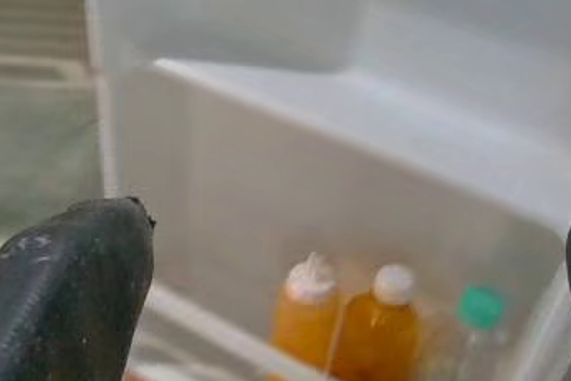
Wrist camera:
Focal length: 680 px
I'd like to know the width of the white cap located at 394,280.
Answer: 1.2 inches
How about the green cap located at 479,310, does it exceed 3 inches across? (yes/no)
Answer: no
